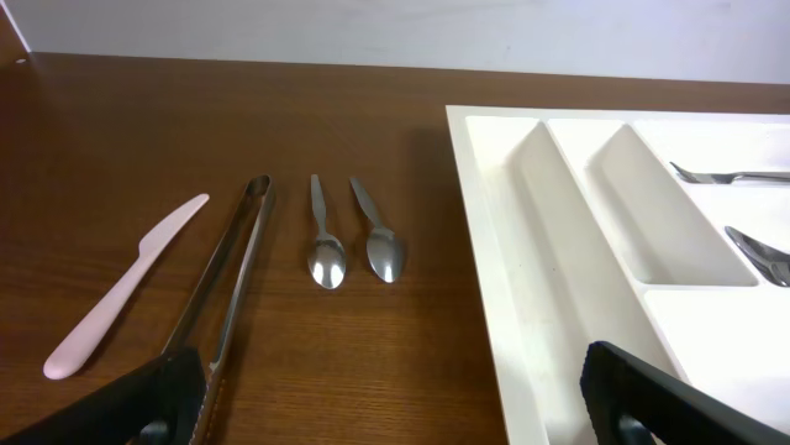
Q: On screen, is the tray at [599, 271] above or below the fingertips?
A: above
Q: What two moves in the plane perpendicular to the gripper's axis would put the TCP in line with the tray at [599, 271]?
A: right by 13.5 cm; down by 7.3 cm
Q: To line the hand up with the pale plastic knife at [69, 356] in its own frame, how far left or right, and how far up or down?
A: left by 19.5 cm; down by 10.4 cm
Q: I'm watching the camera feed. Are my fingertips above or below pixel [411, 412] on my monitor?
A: above
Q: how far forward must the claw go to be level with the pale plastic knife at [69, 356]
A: 10.7 cm
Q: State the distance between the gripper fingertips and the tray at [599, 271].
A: 21.7 cm
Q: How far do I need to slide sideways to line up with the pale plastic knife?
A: left by 19.5 cm
